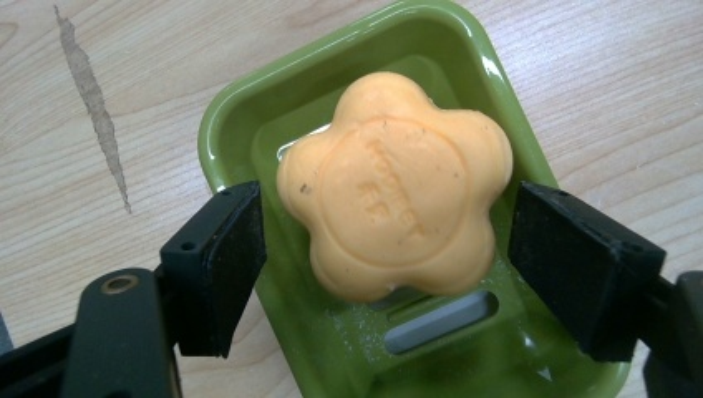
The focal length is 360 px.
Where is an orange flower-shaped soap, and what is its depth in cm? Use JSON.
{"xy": [395, 188], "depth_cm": 7.8}
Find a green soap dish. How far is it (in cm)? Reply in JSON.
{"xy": [224, 125], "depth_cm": 11.1}
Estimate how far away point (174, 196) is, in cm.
14.7
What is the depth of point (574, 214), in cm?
7.3
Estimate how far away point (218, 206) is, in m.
0.08
